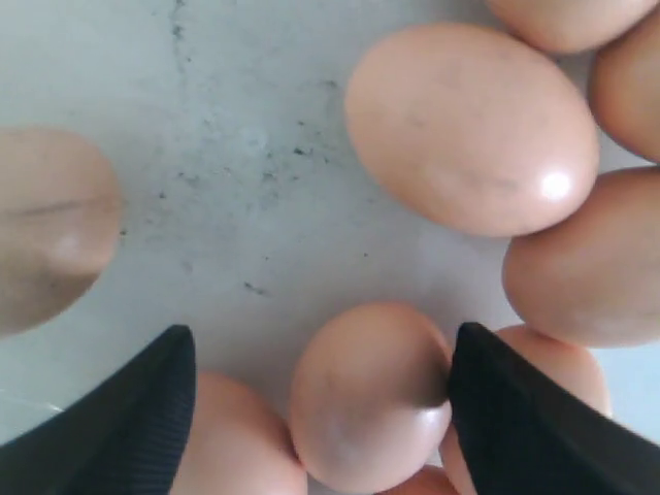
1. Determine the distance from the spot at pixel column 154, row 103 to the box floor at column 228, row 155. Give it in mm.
25 mm
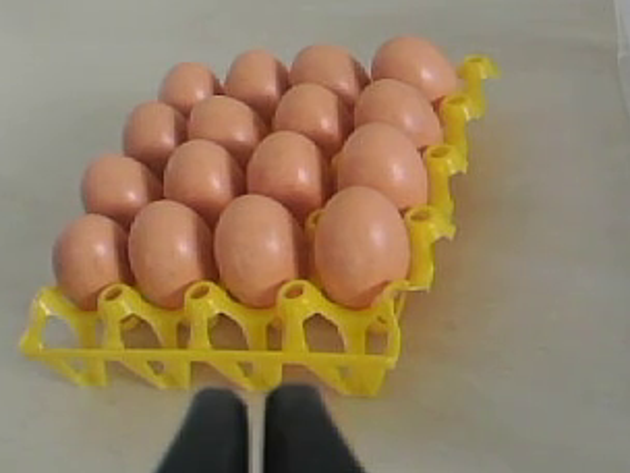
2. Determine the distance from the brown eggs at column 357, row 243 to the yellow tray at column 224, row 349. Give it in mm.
78 mm
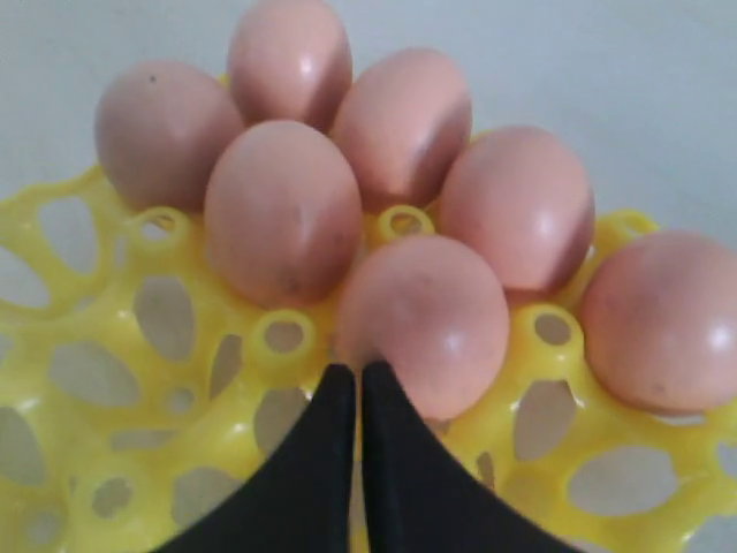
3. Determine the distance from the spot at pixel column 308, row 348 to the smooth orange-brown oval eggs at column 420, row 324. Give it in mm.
31 mm
